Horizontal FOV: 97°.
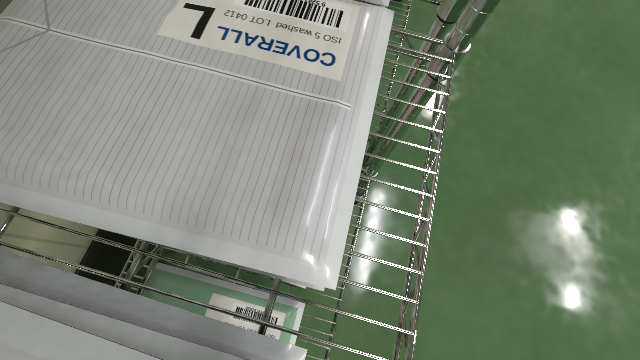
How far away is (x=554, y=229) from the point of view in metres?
1.00

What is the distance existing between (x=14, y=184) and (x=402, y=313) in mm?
291

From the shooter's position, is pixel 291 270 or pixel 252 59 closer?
pixel 291 270

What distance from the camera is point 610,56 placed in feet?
4.24

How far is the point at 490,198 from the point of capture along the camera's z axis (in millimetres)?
1019

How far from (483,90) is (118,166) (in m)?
1.33

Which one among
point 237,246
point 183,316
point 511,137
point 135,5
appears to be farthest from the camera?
point 511,137

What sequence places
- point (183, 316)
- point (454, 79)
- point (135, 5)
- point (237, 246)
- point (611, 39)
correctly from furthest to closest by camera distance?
1. point (611, 39)
2. point (454, 79)
3. point (135, 5)
4. point (183, 316)
5. point (237, 246)

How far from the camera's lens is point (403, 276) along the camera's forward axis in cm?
90.9

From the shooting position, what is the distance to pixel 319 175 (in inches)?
7.10

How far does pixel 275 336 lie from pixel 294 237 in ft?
1.37

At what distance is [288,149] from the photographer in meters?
0.18

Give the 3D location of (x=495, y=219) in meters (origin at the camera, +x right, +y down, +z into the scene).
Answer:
(0.613, 0.138, 0.994)

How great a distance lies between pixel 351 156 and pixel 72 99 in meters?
0.19

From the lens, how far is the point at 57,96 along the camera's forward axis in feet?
0.61

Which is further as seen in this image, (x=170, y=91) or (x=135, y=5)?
(x=135, y=5)

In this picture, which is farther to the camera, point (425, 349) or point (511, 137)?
point (511, 137)

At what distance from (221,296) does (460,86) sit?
117.0cm

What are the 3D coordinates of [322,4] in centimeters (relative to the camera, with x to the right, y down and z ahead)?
(0.2, -14.2, 23.0)

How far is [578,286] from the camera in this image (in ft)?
3.07

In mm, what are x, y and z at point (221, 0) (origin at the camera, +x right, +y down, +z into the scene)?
(-77, -141, 224)

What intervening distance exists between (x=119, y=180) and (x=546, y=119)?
144.7 centimetres

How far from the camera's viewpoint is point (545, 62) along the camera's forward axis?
1.25 metres
